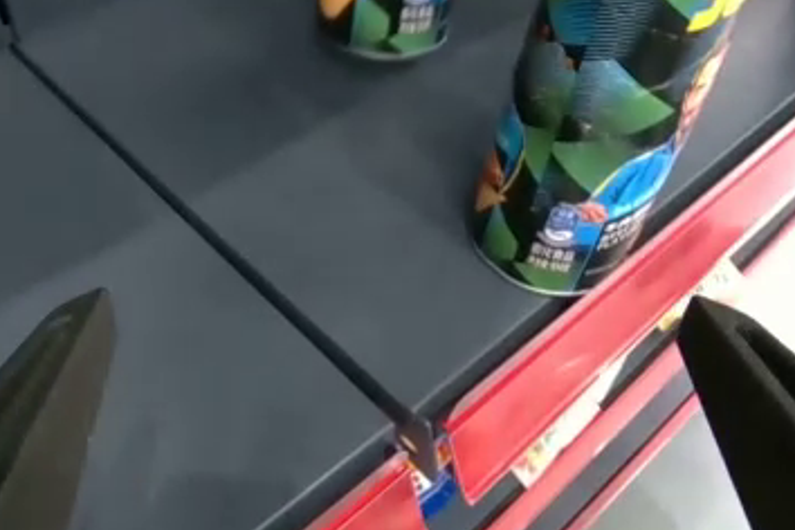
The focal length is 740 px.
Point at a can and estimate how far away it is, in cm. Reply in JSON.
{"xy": [620, 61], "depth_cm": 22.3}
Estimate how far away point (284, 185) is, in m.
0.327
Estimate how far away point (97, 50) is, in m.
0.375
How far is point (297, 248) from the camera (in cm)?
30.6
